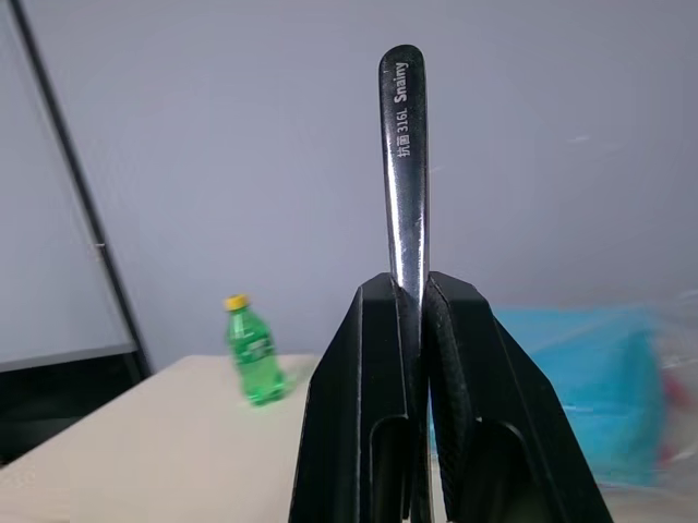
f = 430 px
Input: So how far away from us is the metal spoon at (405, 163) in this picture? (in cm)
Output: 9.7 centimetres
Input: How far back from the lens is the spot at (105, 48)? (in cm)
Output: 88.4 centimetres
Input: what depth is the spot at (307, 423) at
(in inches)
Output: 2.4 inches
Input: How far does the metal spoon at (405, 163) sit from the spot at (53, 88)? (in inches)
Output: 45.2 inches
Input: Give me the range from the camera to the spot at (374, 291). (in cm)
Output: 8.3 centimetres
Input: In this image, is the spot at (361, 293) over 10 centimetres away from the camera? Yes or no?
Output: no
